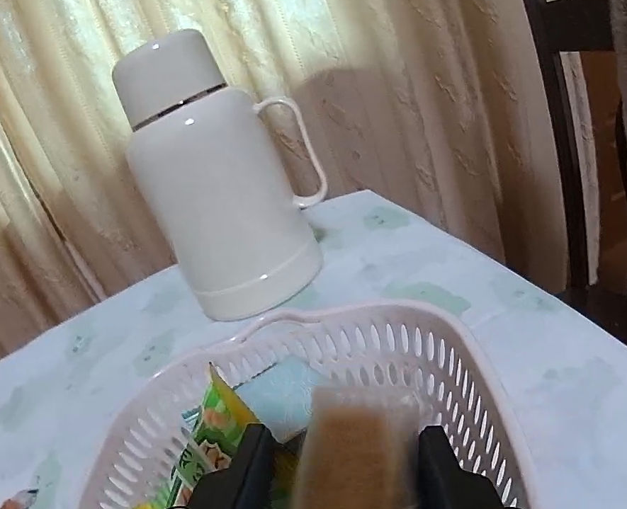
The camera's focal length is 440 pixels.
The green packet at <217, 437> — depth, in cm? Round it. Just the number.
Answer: 14
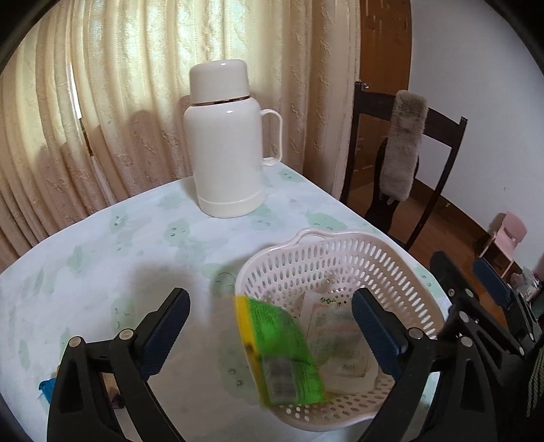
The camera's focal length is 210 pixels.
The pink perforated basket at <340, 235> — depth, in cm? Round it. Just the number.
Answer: 21
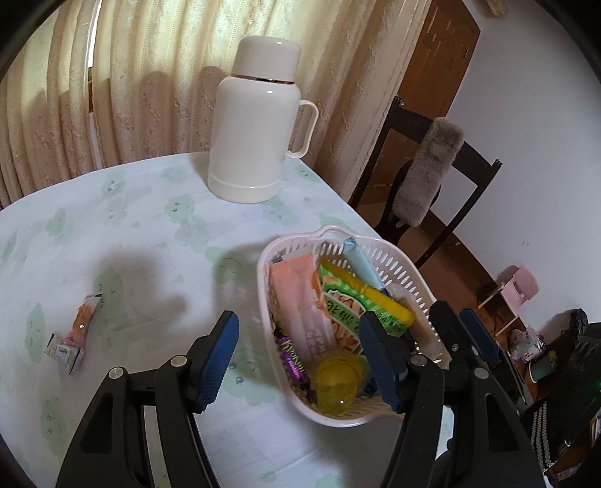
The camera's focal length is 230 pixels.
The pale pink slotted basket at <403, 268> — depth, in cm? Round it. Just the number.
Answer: 23
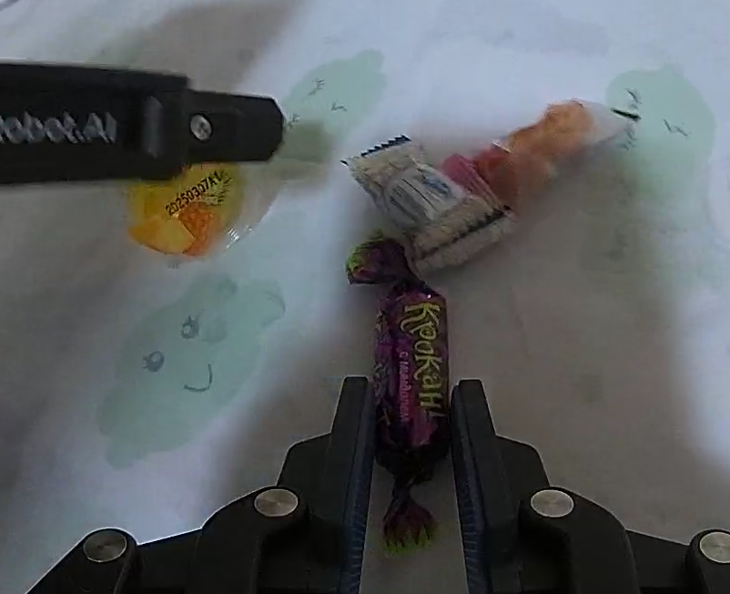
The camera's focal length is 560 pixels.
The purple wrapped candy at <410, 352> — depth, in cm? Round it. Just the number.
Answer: 13
